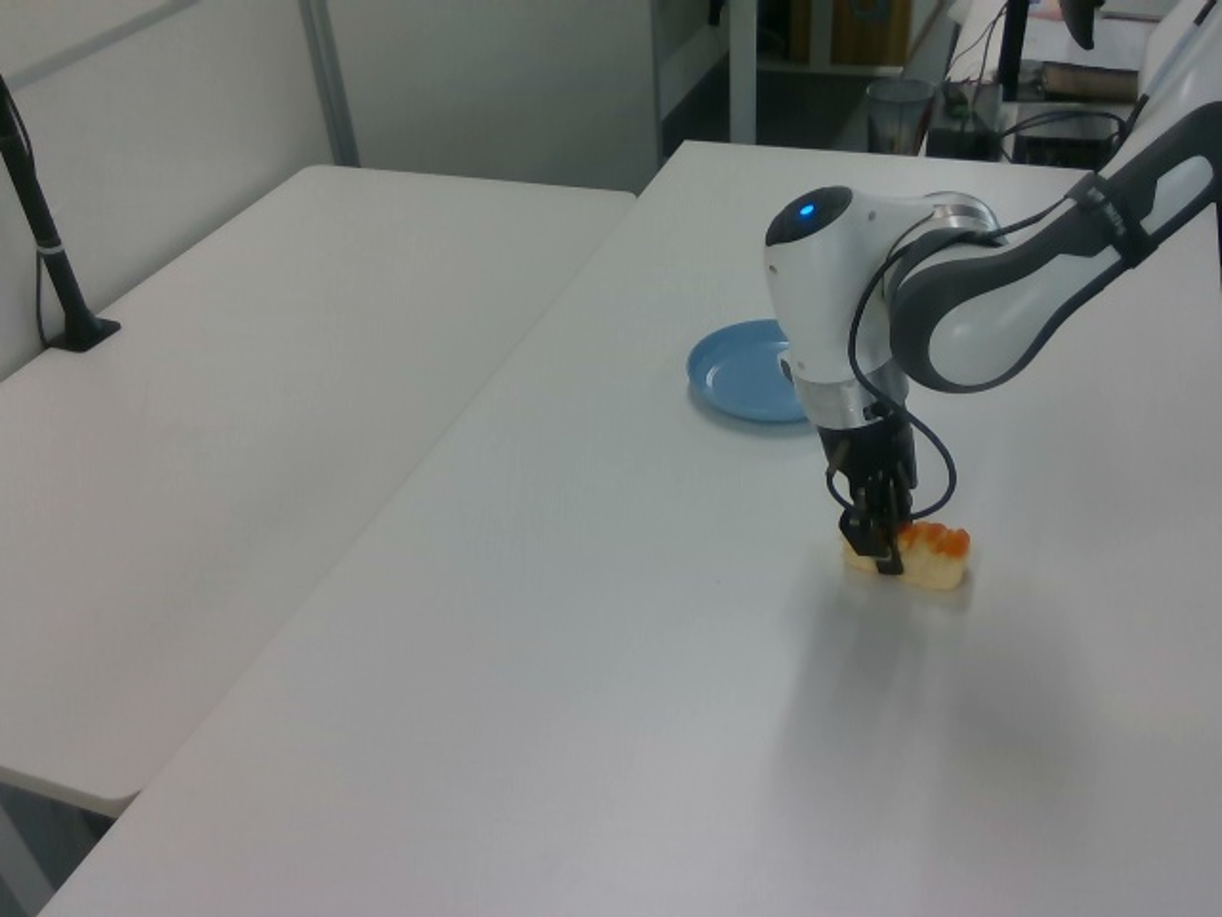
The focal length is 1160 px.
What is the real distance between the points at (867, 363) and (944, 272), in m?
0.124
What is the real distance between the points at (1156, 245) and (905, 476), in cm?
31.9
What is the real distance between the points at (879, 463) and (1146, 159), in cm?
31.5
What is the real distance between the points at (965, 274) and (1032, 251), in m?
0.044
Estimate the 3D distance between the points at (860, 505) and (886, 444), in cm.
5.9
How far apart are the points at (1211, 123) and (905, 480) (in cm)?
39.2
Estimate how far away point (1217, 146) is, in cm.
72.7
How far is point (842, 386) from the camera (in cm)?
90.3
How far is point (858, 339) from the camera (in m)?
0.883
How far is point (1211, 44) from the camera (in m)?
0.736
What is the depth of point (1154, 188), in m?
0.737
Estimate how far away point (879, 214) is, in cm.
84.8
